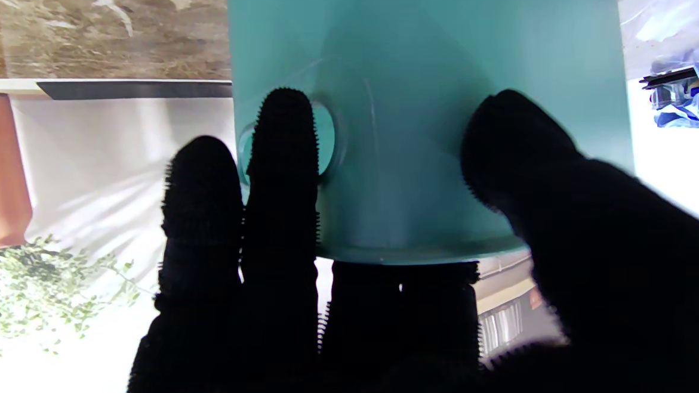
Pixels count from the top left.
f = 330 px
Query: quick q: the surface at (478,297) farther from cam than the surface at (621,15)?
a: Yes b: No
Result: a
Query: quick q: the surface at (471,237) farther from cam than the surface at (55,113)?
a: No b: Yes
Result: a
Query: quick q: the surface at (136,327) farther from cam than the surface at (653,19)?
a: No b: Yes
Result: b
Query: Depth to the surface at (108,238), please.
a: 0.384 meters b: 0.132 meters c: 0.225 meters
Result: a
